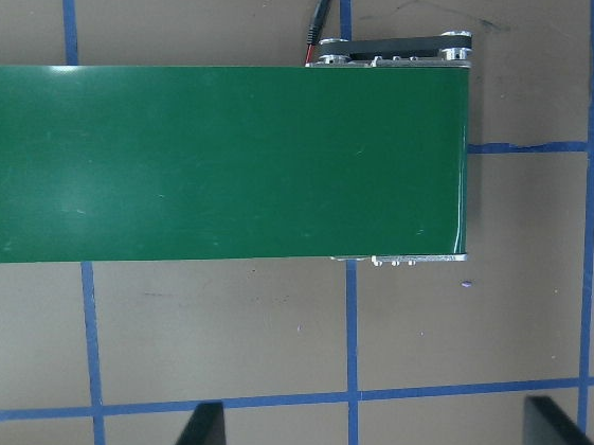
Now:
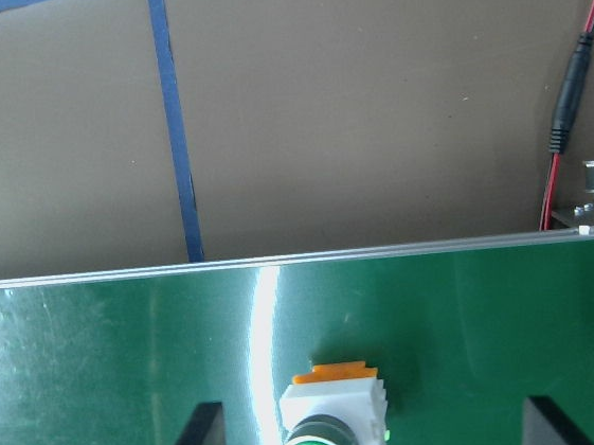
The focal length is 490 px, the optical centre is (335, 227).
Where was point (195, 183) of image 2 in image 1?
[78, 34]
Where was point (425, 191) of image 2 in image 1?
[235, 58]
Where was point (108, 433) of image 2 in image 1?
[4, 175]
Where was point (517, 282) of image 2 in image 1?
[272, 88]
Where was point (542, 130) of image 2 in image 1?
[305, 31]
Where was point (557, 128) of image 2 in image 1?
[312, 29]
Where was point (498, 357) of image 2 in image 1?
[260, 130]
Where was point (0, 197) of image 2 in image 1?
out of view
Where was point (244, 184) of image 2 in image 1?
[115, 39]
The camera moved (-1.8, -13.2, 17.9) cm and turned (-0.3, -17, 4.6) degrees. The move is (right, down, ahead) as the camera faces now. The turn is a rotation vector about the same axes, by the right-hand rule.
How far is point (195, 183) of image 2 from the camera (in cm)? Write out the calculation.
In image 1: (78, 34)
Lens distortion: small
With the camera's turn undone = (78, 34) rotated by (0.3, 17, -4.6) degrees = (229, 65)
Shift in y = 65 - 183 = -118 px
Pixels from centre = 65 - 227 = -162 px
Depth = (focal length × move down - pixels from centre × move ahead) / shift = (490 × (-13.2) - (-162) × 17.9) / (-118) = (-6468 - (-2899.8)) / (-118) = -3568.2 / (-118) = 30.2 cm
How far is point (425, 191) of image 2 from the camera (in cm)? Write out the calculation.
In image 1: (235, 58)
Lens distortion: small
With the camera's turn undone = (235, 58) rotated by (0.3, 17, -4.6) degrees = (369, 61)
Shift in y = 61 - 191 = -130 px
Pixels from centre = 61 - 227 = -166 px
Depth = (focal length × move down - pixels from centre × move ahead) / shift = (490 × (-13.2) - (-166) × 17.9) / (-130) = (-6468 - (-2971.4)) / (-130) = -3496.6 / (-130) = 26.9 cm
